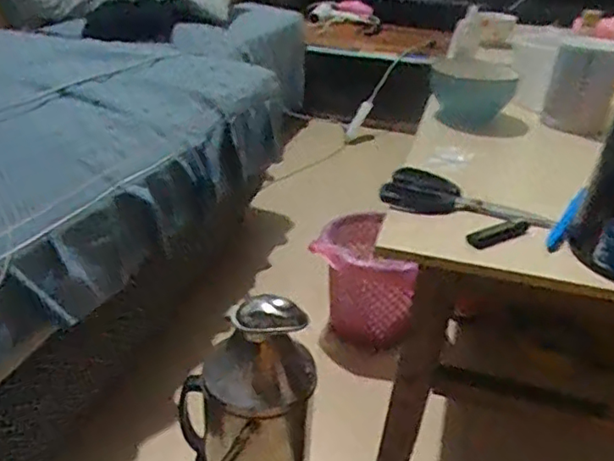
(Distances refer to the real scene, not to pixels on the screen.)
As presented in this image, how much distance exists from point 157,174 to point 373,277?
1.486ft

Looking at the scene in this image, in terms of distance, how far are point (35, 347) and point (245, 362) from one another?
29.4cm

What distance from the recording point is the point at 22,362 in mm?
773

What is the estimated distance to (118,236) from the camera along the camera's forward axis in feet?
2.997

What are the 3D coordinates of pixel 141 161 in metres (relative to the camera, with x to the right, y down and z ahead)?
(-0.280, -0.117, 0.991)

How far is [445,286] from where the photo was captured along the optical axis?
0.659 metres

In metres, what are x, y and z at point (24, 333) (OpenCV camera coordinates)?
(-0.372, 0.135, 0.768)

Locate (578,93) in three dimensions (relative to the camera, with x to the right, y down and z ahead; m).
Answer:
(0.405, -0.204, 0.871)

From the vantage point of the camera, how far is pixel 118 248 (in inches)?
36.79

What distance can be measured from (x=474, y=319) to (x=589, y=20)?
632 millimetres

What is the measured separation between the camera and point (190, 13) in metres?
1.581

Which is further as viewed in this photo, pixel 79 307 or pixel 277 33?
pixel 277 33

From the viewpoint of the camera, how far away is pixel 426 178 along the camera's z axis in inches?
27.69

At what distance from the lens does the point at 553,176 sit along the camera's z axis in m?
0.950

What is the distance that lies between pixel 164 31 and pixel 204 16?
4.81 inches

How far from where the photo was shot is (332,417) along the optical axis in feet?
3.837

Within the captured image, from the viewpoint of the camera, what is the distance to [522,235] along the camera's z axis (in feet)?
2.008

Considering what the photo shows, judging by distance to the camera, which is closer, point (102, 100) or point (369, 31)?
point (102, 100)

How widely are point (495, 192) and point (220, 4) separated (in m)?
1.131

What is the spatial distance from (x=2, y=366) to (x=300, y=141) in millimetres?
1592

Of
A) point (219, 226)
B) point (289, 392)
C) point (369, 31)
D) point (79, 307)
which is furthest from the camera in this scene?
point (369, 31)

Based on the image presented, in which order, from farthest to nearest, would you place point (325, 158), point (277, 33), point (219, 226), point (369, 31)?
point (369, 31), point (325, 158), point (277, 33), point (219, 226)

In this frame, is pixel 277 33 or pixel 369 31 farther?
pixel 369 31
